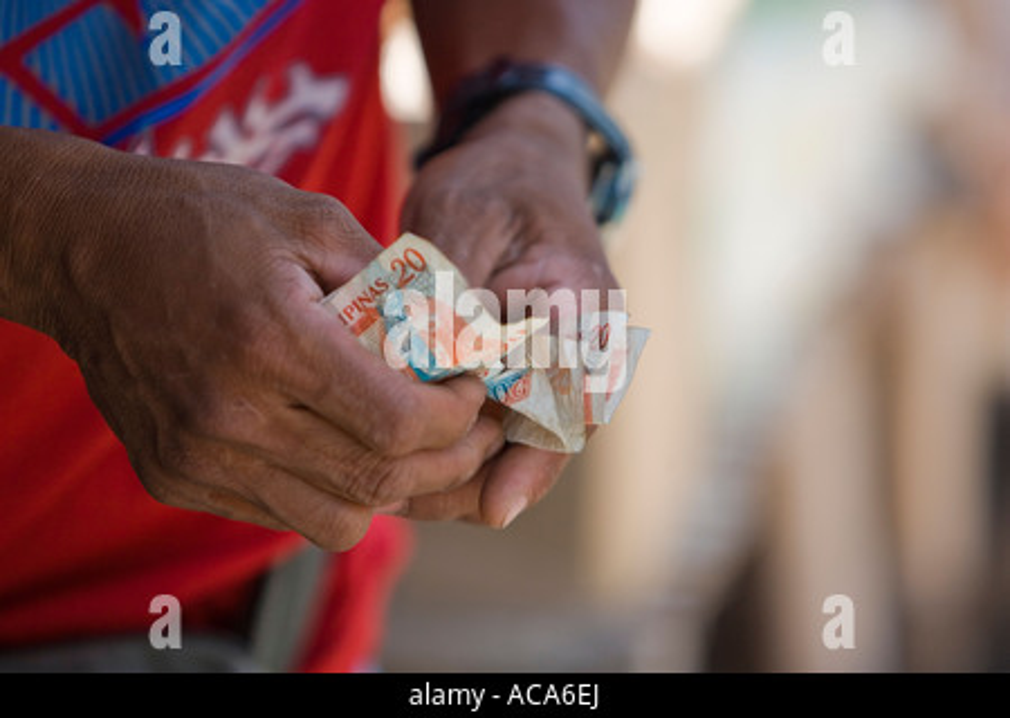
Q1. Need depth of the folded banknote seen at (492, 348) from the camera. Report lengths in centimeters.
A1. Around 66 centimeters.

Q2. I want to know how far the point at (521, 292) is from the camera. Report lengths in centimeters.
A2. Around 73 centimeters.

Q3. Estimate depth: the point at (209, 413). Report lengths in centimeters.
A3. Around 61 centimeters.

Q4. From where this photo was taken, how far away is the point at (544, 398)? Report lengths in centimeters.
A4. Around 69 centimeters.

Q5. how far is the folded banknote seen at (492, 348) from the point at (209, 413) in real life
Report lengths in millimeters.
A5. Around 105 millimeters.

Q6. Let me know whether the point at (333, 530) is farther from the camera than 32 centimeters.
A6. Yep.

